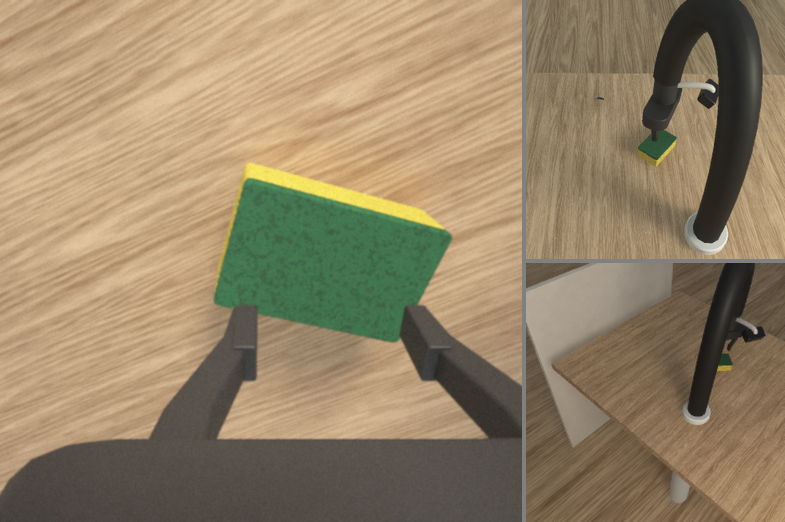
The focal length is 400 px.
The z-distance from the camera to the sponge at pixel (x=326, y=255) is 17.1 centimetres.
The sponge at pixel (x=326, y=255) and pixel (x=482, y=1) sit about 11.8 centimetres from each other.
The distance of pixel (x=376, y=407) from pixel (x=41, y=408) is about 21.0 centimetres.
